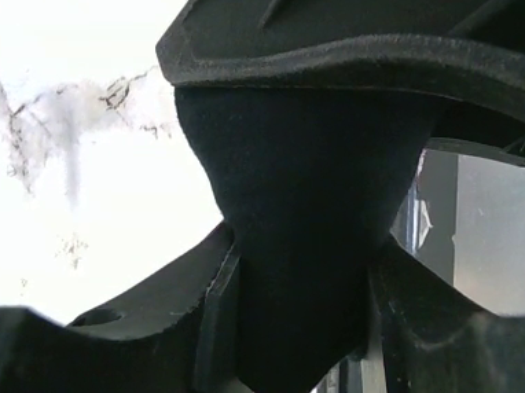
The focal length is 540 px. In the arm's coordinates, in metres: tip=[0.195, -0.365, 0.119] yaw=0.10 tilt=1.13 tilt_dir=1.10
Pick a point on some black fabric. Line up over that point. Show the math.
Black fabric: pixel (311, 169)
Spot straight below the gripper: (311, 220)
Gap right in the picture ≈ -0.035 m
Gap up in the picture ≈ 0.017 m
Picture right, in the arm's axes = (cos(yaw), sin(yaw)) = (cos(0.10), sin(0.10)) = (0.995, 0.100)
Picture up, in the arm's axes = (-sin(yaw), cos(yaw)) = (-0.100, 0.995)
Move = gap right × picture right + gap up × picture up = -0.035 × (0.995, 0.100) + 0.017 × (-0.100, 0.995) = (-0.037, 0.013) m
New position = tip + move = (0.195, -0.365) + (-0.037, 0.013) = (0.158, -0.352) m
Distance to move = √((-0.037)² + 0.013²) = 0.039 m
Already lined up (within 0.02 m)? 0.039 ≥ 0.02, so no
